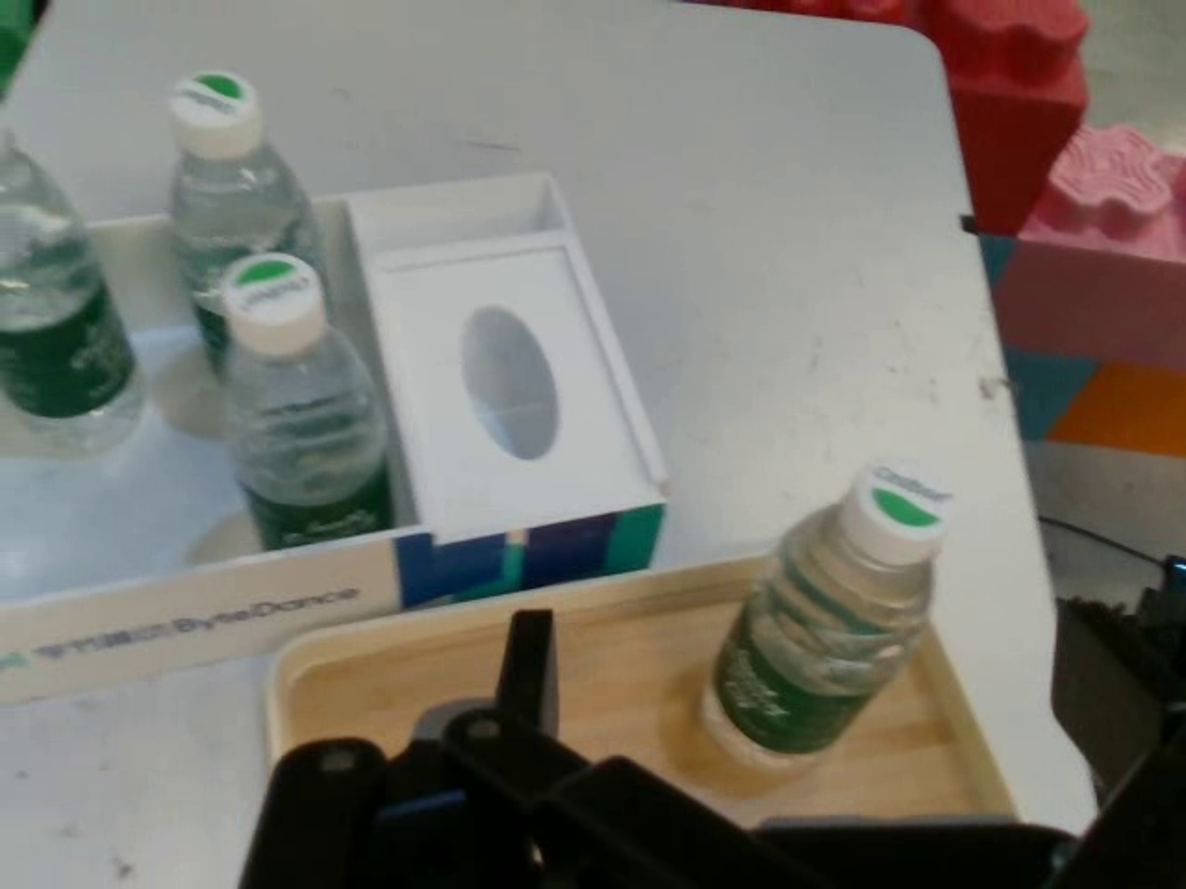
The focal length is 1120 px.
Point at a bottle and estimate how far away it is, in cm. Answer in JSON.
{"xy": [829, 625], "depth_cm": 38.3}
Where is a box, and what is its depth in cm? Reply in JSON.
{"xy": [113, 560], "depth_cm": 51.3}
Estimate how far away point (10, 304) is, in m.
0.45
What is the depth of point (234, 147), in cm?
41.9
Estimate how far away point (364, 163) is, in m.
0.67
